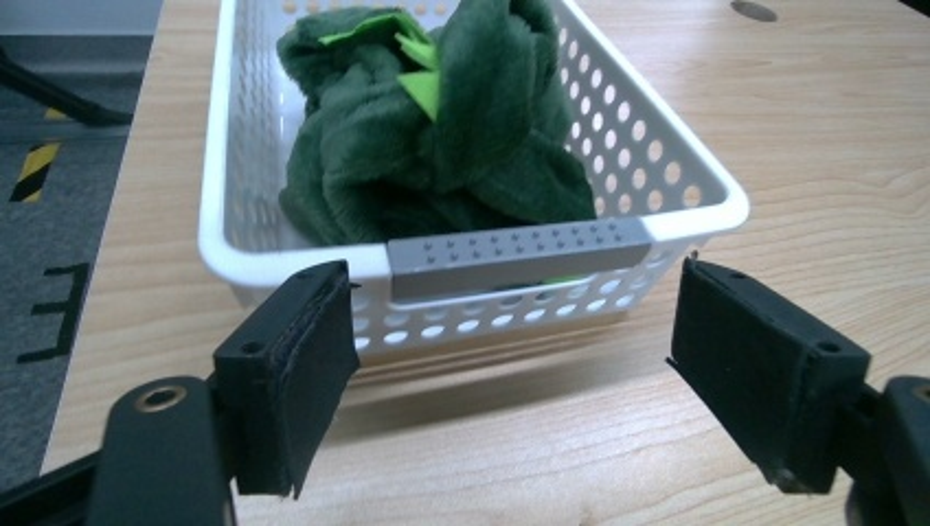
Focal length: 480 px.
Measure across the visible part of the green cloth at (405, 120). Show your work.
Actual size: about 10.9 cm
Edges: (298, 132), (564, 103)
Apparent size = sqrt((564 - 298)^2 + (132 - 103)^2) = 268 px
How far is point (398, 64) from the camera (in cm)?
19.1
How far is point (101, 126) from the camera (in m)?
1.076
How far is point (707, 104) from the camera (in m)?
0.354
